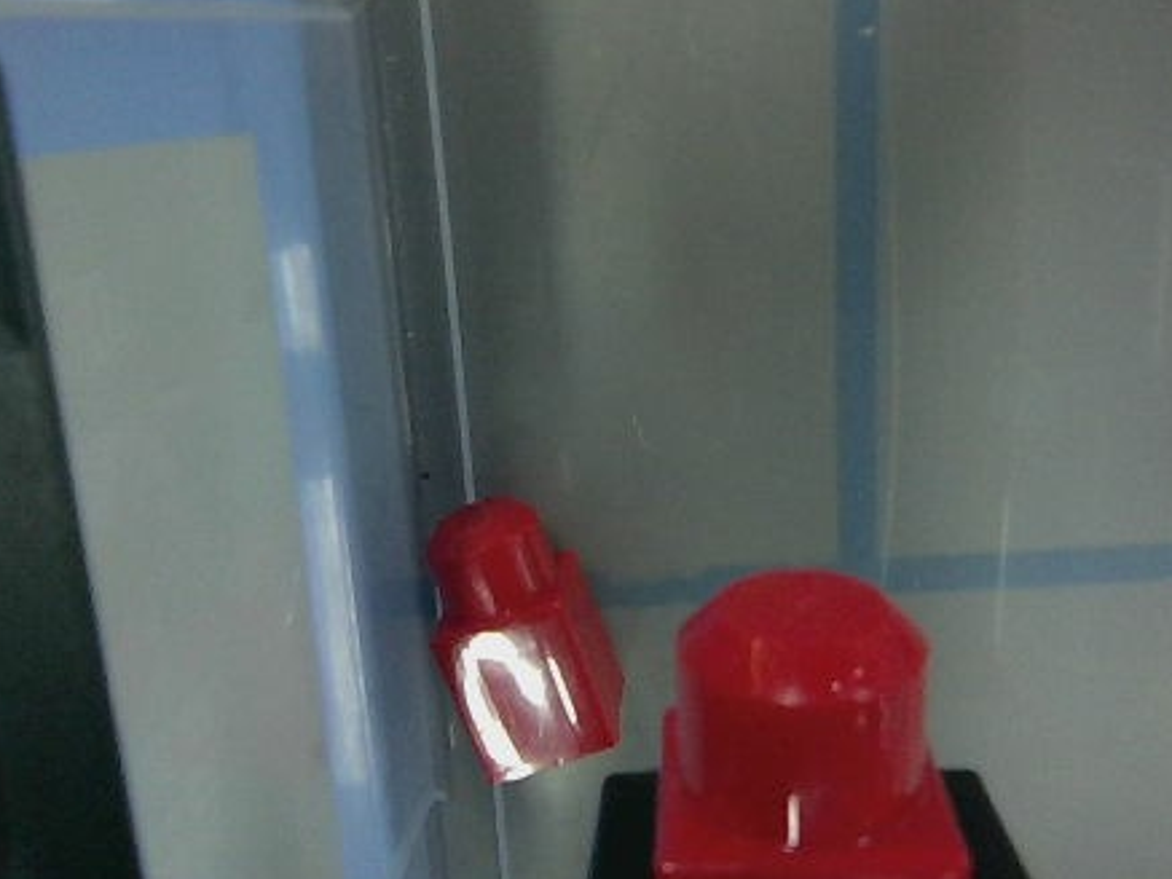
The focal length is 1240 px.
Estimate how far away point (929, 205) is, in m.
0.29
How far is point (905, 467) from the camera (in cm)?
30.3
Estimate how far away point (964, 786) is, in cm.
15.0
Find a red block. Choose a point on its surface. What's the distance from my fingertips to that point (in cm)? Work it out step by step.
Where the fingertips would meet: pixel (790, 844), depth: about 16.0 cm
Red block: pixel (813, 864), depth: about 12.7 cm
Ahead = object depth - fingertip depth = 12.7 - 16.0 = -3.3 cm
Right of the fingertips: about 0.0 cm
Down from the fingertips: about -1.0 cm
Total distance = sqrt(ahead^2 + right^2 + down^2) = sqrt((-3.3)^2 + 0.0^2 + (-1.0)^2) = 3.4 cm
